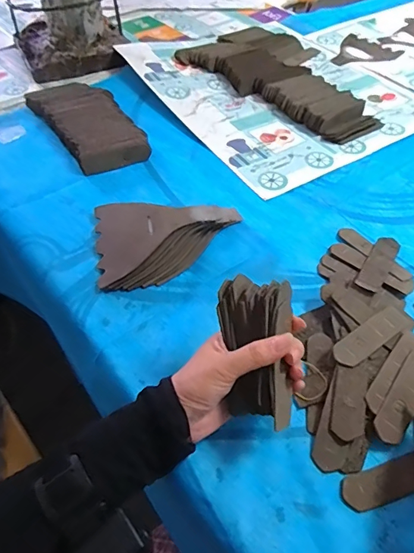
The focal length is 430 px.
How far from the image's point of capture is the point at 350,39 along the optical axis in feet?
2.83

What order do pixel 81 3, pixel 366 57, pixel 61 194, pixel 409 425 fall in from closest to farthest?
1. pixel 409 425
2. pixel 61 194
3. pixel 81 3
4. pixel 366 57

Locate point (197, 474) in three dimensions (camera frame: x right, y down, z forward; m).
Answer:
(-0.007, 0.159, 0.349)

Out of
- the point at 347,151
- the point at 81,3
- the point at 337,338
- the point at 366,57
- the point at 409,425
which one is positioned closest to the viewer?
the point at 409,425

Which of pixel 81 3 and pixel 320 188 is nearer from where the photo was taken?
pixel 320 188

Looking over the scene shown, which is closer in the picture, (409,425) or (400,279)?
(409,425)

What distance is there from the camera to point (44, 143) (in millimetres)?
629

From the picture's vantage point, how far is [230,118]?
0.68 meters

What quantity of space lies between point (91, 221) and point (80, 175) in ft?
0.30

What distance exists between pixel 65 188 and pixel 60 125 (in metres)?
0.12

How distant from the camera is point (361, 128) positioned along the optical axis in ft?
2.14

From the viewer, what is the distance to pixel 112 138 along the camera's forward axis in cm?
60.2

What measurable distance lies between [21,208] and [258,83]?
1.413 feet

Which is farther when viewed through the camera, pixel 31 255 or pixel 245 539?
pixel 31 255

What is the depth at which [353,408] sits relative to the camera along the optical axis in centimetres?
36.7

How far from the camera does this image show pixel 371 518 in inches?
12.79

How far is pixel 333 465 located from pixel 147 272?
10.15 inches

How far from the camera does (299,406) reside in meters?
0.38

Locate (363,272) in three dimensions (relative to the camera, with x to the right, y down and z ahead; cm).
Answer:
(16.8, -0.4, 46.6)

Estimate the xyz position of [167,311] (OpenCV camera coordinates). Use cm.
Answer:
(-4.1, 3.6, 45.1)

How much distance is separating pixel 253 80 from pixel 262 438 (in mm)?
579

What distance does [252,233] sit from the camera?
0.52 m

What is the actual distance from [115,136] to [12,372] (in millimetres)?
735
